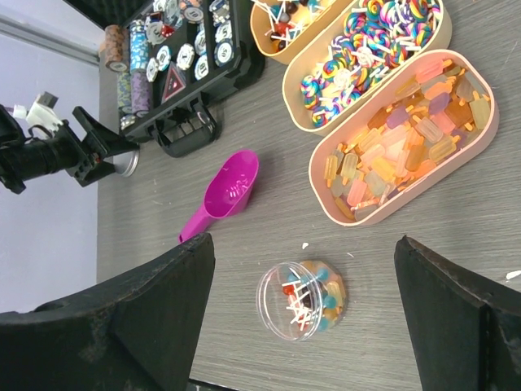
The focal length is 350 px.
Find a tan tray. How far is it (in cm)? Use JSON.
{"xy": [383, 97], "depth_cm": 35.7}
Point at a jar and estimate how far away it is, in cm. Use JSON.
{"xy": [301, 292], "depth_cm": 40.3}
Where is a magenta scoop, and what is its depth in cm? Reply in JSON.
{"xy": [227, 193], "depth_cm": 49.8}
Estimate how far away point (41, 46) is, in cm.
81.6
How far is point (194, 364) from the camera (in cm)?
54.9
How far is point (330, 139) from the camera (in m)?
0.382
